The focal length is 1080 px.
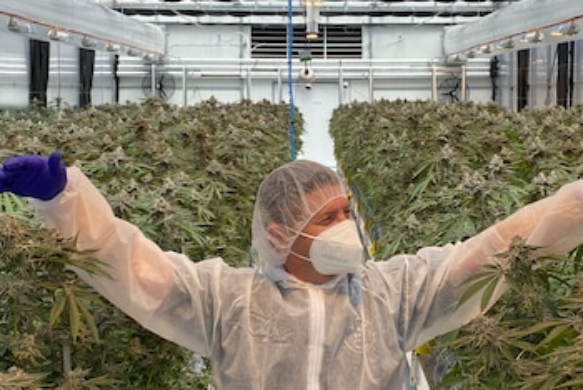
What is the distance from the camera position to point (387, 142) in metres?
7.10

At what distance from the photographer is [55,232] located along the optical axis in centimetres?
211

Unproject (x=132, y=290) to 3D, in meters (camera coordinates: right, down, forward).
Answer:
(-0.31, 0.19, 2.15)

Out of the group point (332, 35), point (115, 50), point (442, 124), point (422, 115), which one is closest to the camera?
point (442, 124)

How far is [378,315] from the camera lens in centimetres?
219

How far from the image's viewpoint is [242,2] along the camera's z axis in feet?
89.9

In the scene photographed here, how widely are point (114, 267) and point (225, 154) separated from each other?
12.7 feet

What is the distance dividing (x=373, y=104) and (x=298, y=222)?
42.8ft

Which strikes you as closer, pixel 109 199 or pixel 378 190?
pixel 109 199

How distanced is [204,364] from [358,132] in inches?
293

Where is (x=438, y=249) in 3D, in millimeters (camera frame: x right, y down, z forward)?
(326, 120, 2364)

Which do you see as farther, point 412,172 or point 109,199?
point 412,172

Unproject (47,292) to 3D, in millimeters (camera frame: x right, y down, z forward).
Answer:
(-480, 194, 2172)

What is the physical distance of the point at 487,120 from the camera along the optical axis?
21.5 ft

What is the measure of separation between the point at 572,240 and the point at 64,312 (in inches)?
41.2

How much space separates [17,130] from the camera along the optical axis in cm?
677

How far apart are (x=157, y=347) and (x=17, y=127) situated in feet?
16.9

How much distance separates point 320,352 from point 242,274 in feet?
0.80

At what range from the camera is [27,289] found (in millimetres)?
2106

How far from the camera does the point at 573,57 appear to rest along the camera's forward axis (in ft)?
77.7

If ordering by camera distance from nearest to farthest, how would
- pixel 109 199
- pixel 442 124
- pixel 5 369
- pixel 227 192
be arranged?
pixel 5 369, pixel 109 199, pixel 227 192, pixel 442 124

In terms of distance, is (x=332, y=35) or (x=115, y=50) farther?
(x=332, y=35)

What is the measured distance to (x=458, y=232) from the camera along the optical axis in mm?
3180
